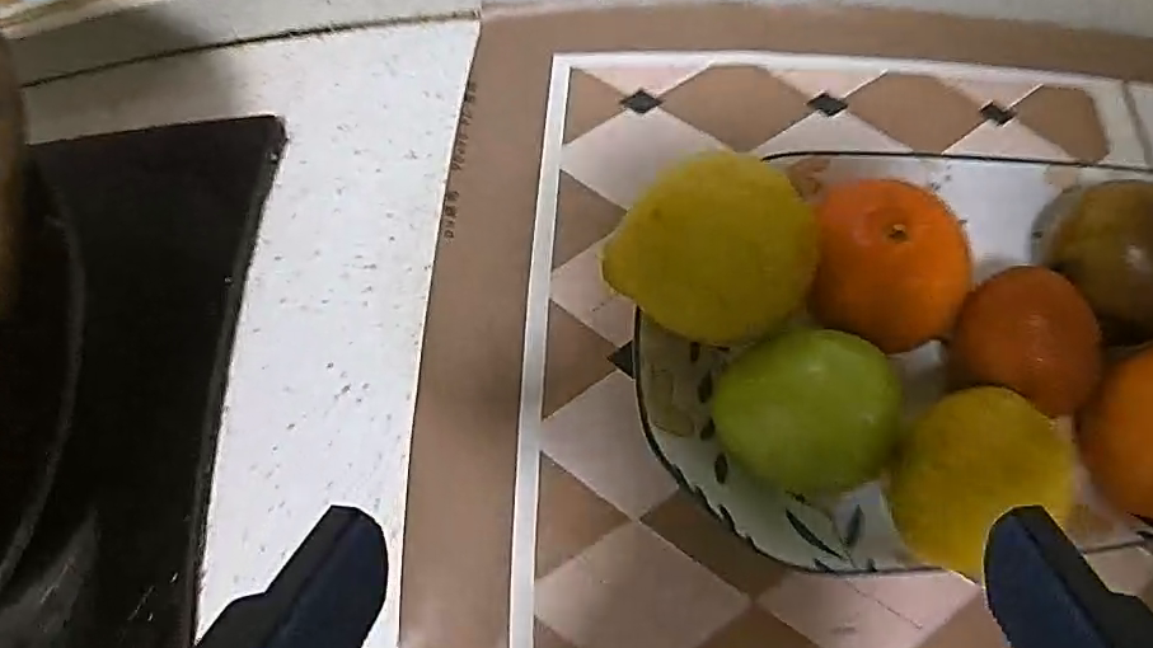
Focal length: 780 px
Which direction, right or left, would a robot push the fruit at <715, 249> to get it to the plate at <1004, 198>? Right.
Assess: is the fruit at <715, 249> narrow enough for a finger spread of 6 inches? Write 1 for yes and 0 for no. 1
